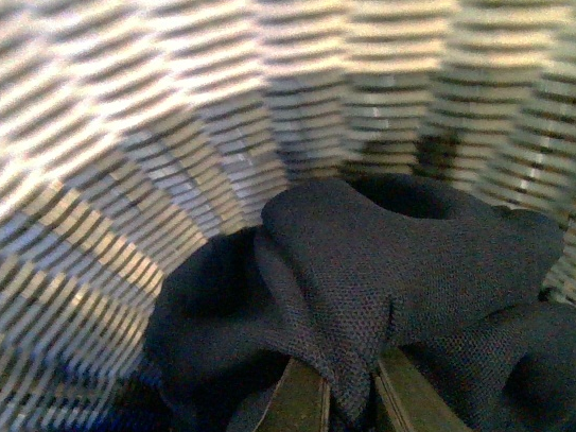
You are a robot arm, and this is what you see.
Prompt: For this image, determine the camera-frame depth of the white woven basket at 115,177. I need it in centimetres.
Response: About 17.2 cm.

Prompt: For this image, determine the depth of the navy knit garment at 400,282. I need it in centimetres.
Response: About 8.4 cm.

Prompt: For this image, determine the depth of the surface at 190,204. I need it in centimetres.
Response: About 20.8 cm.

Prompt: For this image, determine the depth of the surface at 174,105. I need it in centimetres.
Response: About 16.0 cm.

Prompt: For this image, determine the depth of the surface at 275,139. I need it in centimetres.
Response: About 18.5 cm.

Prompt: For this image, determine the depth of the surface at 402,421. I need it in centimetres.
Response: About 6.4 cm.

